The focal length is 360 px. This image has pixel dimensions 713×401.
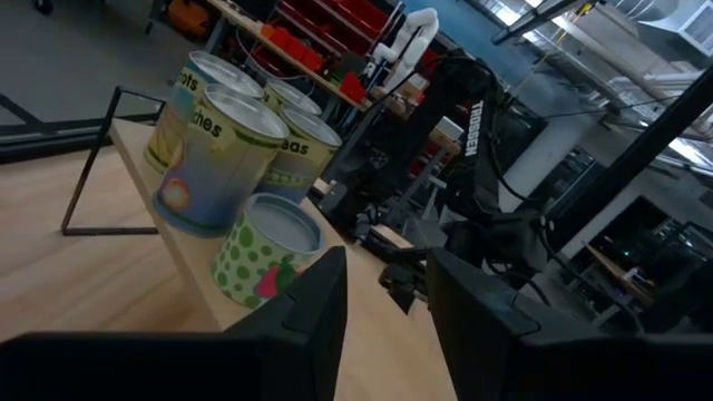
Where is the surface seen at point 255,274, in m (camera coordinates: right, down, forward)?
(-0.069, 0.047, 0.240)

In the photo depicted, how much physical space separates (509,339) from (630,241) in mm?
5291

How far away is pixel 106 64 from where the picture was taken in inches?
102.62

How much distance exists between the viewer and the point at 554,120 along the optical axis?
14.497ft

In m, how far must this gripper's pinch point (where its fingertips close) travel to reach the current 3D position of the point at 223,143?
0.176

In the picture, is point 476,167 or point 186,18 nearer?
point 476,167

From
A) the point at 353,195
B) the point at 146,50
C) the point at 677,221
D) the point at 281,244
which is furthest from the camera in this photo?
the point at 677,221

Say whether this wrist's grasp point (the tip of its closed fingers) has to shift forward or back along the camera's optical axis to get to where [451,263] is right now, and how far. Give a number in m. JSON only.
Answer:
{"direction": "back", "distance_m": 0.017}

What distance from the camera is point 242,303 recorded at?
0.822 feet

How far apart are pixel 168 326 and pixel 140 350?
39.0cm

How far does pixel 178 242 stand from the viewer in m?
0.260

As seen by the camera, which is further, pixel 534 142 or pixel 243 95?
pixel 534 142

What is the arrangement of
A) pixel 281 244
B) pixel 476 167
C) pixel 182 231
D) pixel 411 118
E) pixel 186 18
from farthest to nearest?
pixel 186 18 → pixel 411 118 → pixel 476 167 → pixel 182 231 → pixel 281 244

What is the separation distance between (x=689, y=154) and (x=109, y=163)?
205.51 inches

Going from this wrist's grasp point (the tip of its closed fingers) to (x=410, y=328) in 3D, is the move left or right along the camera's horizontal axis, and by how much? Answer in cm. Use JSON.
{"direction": "right", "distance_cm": 4.1}

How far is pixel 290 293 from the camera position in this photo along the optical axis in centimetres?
7.3

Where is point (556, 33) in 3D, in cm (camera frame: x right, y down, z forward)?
(211.9, -182.5, 383.1)

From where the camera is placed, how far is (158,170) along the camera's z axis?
308mm

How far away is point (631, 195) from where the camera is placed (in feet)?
14.019

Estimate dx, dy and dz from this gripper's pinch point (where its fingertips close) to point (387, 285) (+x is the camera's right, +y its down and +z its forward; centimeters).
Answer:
(2.5, 8.4, 34.7)

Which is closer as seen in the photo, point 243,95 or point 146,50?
point 243,95

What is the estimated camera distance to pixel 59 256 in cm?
35.5

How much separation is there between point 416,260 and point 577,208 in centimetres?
32.4

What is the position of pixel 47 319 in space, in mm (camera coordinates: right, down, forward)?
(-266, 98, 305)

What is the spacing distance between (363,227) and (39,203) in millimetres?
537

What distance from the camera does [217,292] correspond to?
246 mm

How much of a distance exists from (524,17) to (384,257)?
13.203ft
